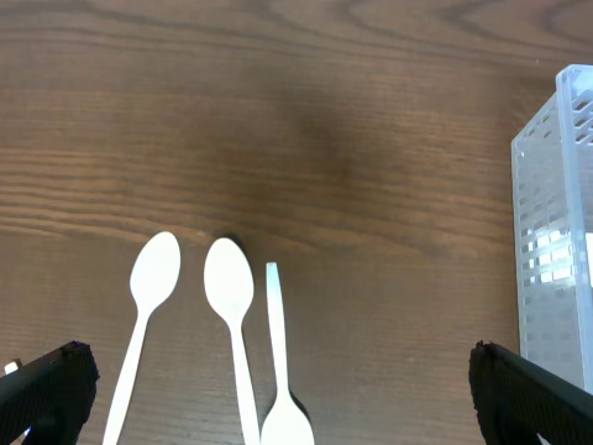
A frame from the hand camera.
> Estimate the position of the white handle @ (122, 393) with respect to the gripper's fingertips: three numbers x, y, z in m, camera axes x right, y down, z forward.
(-0.116, 0.094, 0.204)
